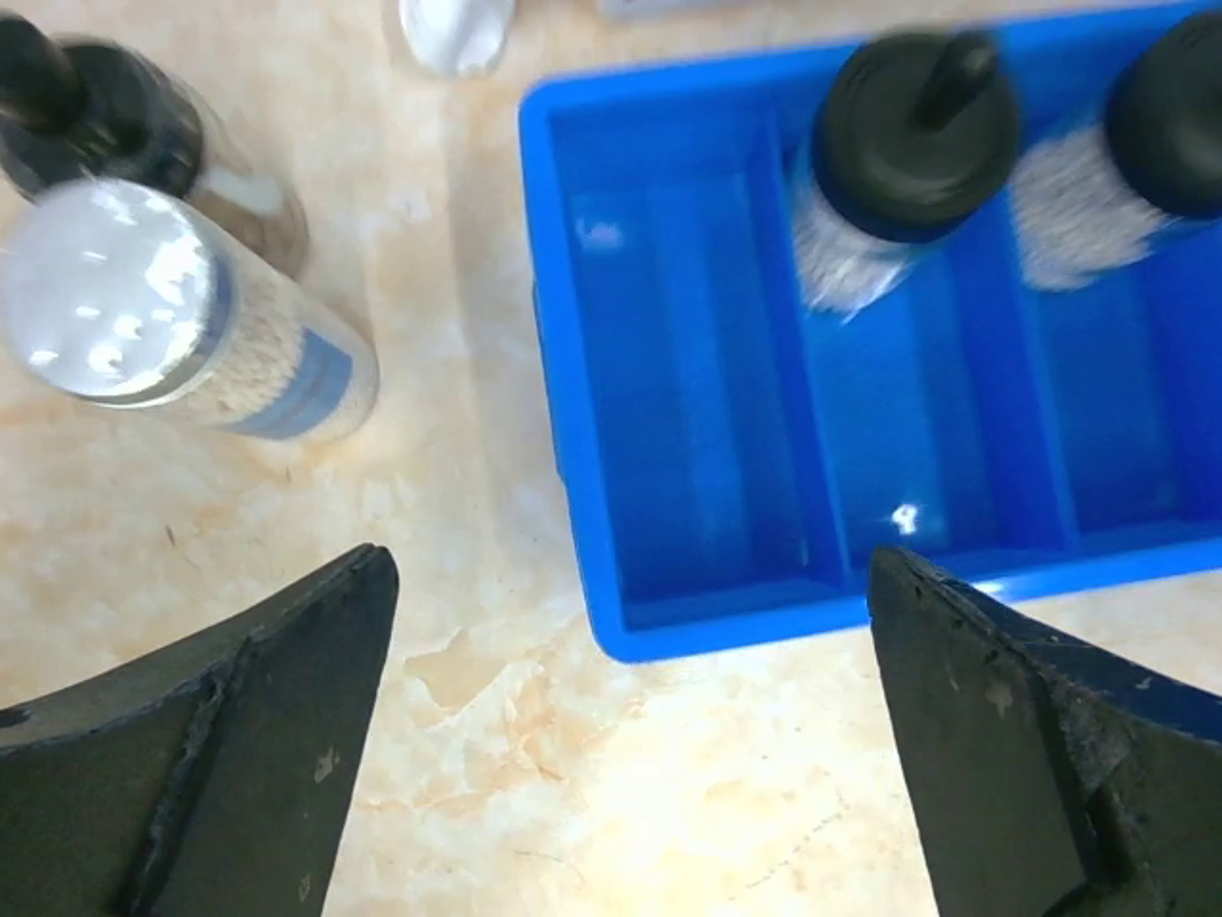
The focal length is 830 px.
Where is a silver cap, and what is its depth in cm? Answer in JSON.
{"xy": [111, 262], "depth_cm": 20.6}
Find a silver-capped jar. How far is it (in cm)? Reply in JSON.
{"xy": [157, 323], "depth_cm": 20.7}
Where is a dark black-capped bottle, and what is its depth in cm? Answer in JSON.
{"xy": [1207, 132], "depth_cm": 25.1}
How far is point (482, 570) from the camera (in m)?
0.353
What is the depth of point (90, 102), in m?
0.243
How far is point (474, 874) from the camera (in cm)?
34.3
